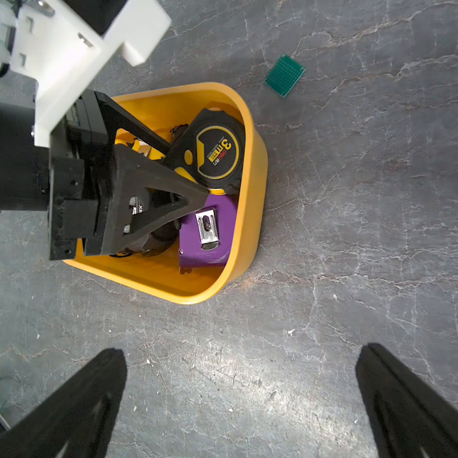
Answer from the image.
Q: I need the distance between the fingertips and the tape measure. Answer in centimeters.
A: The tape measure is 16.0 cm away.
